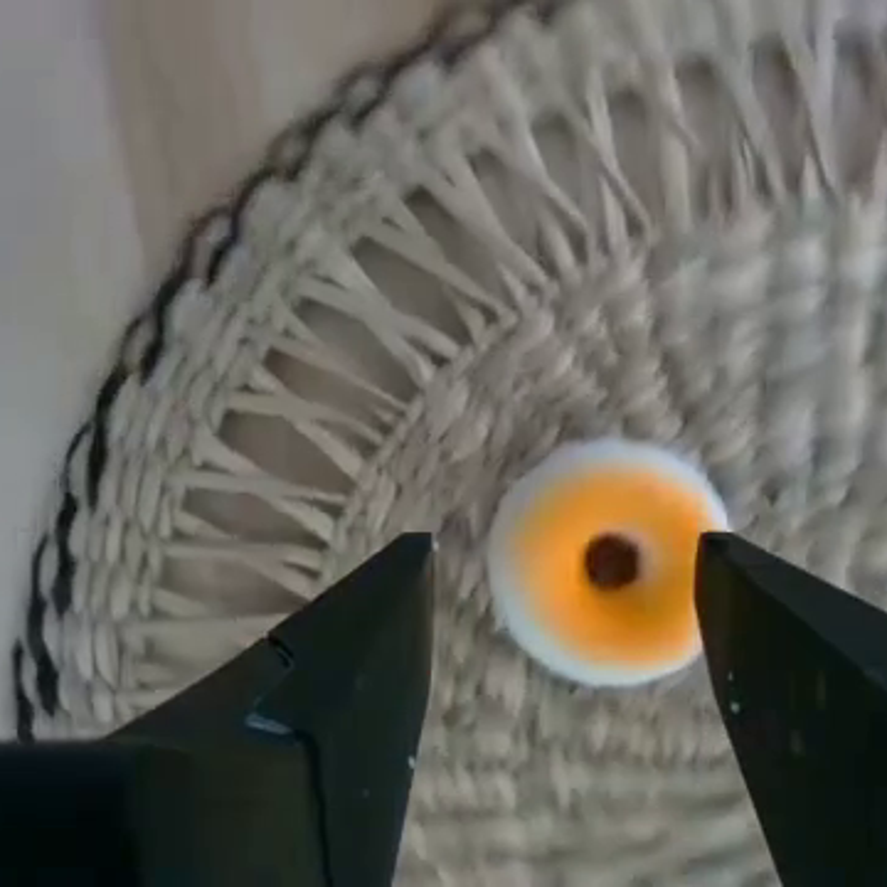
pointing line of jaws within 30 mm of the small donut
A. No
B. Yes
B
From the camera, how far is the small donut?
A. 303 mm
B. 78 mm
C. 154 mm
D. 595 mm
C
